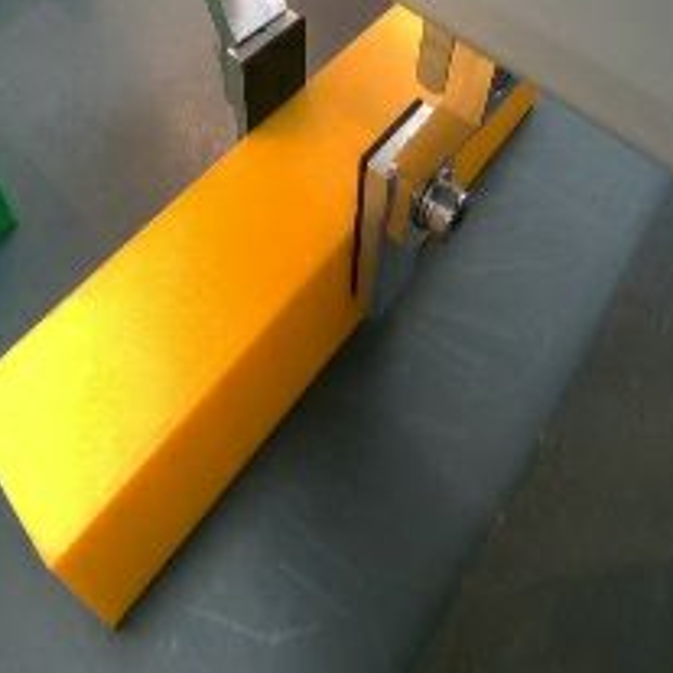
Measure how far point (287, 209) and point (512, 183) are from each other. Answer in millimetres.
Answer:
around 101 mm
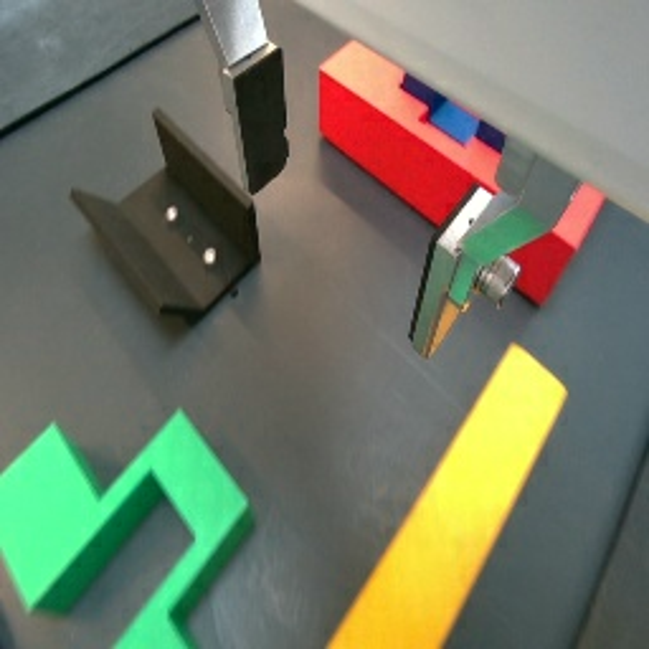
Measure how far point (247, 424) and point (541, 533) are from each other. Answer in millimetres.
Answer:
around 189 mm
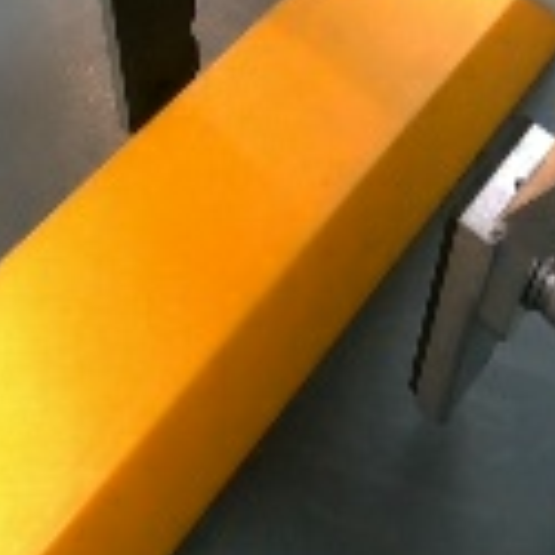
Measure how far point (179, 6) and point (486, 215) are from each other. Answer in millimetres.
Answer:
around 85 mm
